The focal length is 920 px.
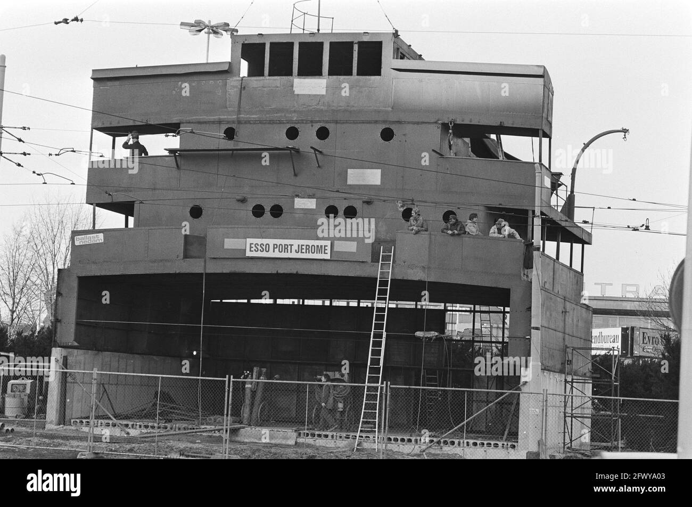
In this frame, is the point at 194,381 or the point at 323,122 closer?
the point at 323,122

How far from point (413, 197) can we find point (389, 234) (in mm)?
1603

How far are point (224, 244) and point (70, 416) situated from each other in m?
8.72

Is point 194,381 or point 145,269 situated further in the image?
point 194,381

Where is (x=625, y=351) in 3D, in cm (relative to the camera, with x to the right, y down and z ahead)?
(1508, 528, 4966)

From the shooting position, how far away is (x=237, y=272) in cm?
3234

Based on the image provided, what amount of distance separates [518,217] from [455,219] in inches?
146

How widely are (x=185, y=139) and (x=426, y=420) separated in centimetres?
1441

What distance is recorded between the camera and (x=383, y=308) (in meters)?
38.7

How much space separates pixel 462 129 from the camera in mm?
33969

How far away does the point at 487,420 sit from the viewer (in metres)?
36.4

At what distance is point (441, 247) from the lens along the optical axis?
31000 mm

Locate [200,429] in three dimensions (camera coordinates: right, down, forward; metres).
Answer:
(-4.85, 5.88, 30.72)

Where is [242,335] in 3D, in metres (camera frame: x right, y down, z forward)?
(-4.49, 3.55, 39.91)

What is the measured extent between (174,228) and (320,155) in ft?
19.5

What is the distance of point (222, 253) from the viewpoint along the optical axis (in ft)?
106

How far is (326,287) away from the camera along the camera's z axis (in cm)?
3681

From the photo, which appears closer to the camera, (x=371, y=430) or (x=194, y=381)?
(x=371, y=430)

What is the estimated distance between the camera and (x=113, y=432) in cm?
3192

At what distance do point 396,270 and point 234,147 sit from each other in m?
8.09
